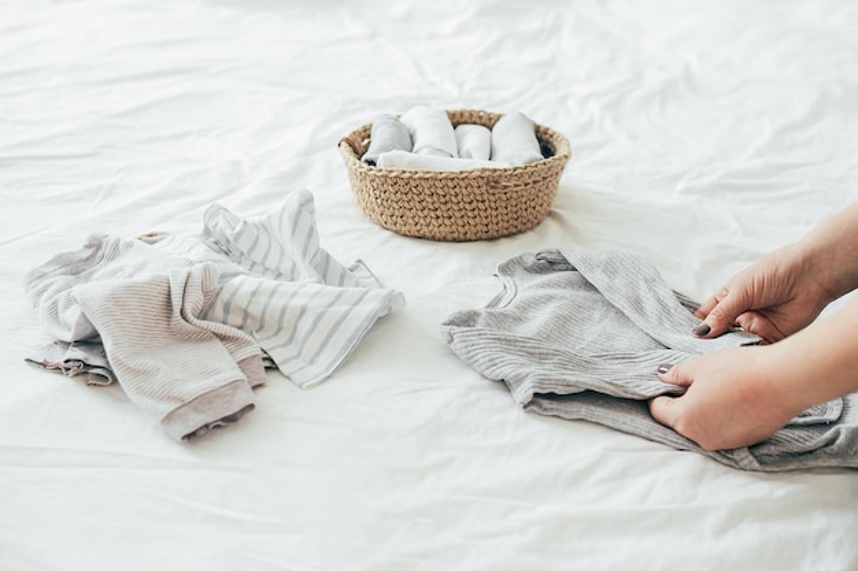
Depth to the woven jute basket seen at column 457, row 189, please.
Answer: 138.3 cm
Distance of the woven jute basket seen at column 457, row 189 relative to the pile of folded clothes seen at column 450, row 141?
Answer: 12.8 cm
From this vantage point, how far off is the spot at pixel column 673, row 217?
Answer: 147.8 cm
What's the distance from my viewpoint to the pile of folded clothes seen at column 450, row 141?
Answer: 149.6 cm
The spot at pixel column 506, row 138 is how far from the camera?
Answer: 149.7 cm
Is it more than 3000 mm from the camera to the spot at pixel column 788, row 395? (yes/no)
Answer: no
